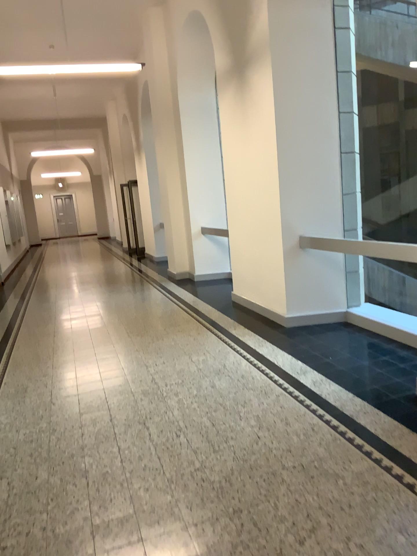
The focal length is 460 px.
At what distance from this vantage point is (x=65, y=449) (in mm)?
2838

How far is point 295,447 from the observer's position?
103 inches

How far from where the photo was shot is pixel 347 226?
4.79 m

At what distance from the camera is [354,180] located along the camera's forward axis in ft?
15.6

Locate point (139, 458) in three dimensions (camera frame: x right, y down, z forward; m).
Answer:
(-0.40, 1.04, 2.65)

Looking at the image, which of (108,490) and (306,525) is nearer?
(306,525)

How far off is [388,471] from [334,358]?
159 cm

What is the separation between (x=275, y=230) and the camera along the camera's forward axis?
478cm

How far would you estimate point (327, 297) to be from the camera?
4895 mm

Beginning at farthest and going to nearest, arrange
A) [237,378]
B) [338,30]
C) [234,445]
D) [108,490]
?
[338,30], [237,378], [234,445], [108,490]

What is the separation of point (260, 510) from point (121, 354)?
2663 millimetres

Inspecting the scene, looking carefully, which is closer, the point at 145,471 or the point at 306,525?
the point at 306,525

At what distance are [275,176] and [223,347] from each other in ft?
5.88

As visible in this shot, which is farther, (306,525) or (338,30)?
(338,30)

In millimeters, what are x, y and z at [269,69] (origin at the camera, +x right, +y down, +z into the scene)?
(588, -2030, 4543)

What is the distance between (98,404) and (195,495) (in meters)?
1.40

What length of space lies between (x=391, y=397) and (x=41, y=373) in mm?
2976

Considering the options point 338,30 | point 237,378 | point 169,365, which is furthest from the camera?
point 338,30

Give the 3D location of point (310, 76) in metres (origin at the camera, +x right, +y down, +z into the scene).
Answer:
(0.99, -1.96, 4.52)

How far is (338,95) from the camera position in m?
4.52

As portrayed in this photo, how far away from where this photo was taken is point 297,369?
3.75m

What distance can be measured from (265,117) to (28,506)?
403cm

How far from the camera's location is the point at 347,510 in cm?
207
